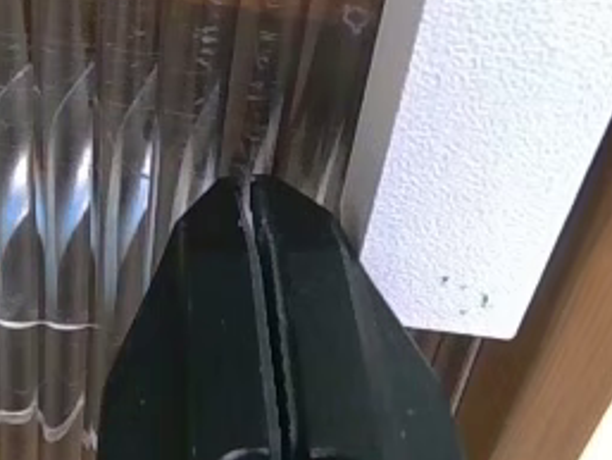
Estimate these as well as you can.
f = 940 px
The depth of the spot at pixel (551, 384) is 11 centimeters.
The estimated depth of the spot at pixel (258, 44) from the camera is 9 centimeters.
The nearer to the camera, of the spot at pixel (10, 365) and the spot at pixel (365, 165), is the spot at pixel (365, 165).
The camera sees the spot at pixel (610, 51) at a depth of 8 centimeters.
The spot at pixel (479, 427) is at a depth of 12 centimeters.
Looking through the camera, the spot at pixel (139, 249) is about 11 centimeters away.
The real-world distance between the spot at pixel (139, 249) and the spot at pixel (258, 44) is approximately 3 centimeters.
